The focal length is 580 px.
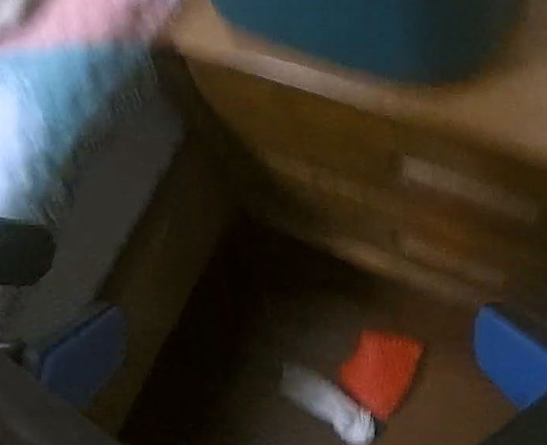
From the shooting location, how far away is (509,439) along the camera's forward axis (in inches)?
2.56

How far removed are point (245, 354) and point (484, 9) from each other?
1.873 ft

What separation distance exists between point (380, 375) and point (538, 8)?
48.2 cm

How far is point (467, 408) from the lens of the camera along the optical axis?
2.136 ft

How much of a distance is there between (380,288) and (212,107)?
0.378 metres

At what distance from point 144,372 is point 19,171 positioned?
0.971ft

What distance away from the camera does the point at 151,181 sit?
497 mm

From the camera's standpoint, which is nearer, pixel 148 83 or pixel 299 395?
pixel 148 83

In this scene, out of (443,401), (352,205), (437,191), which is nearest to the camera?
(437,191)

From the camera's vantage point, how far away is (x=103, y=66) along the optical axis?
0.382 metres

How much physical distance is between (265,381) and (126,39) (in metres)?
0.475

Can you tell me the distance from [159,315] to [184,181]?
14.1cm

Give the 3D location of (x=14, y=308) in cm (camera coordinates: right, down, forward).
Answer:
(-18.3, 6.3, 37.8)

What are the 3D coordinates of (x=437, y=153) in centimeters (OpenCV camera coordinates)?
(10.3, -4.3, 35.0)

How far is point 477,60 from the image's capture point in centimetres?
29.1

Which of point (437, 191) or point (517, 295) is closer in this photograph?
point (437, 191)

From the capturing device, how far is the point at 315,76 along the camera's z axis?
0.339 m

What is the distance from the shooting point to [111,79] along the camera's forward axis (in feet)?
1.274

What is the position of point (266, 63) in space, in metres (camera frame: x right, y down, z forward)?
(-0.005, -0.098, 0.350)

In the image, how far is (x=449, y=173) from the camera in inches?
14.35

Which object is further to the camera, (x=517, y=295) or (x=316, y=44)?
(x=517, y=295)

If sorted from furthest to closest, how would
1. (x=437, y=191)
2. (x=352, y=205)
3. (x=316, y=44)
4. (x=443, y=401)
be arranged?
1. (x=443, y=401)
2. (x=352, y=205)
3. (x=437, y=191)
4. (x=316, y=44)

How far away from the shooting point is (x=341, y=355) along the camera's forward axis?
0.705 m
